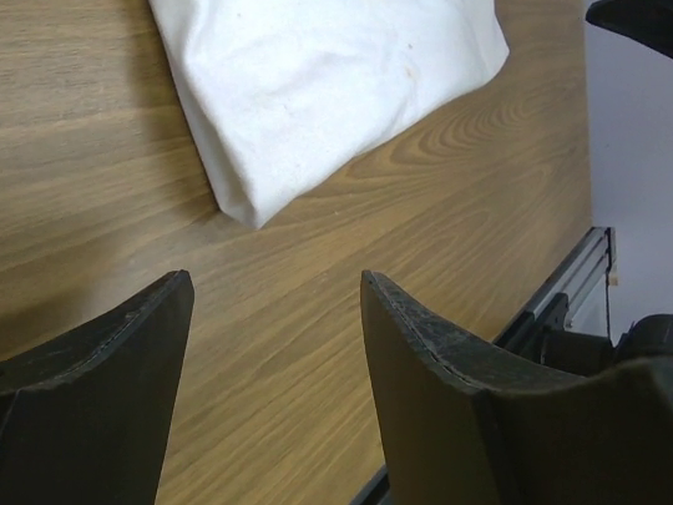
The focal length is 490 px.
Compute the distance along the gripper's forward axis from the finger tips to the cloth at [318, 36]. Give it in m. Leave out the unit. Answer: 0.128
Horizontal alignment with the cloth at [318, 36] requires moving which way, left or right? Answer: right
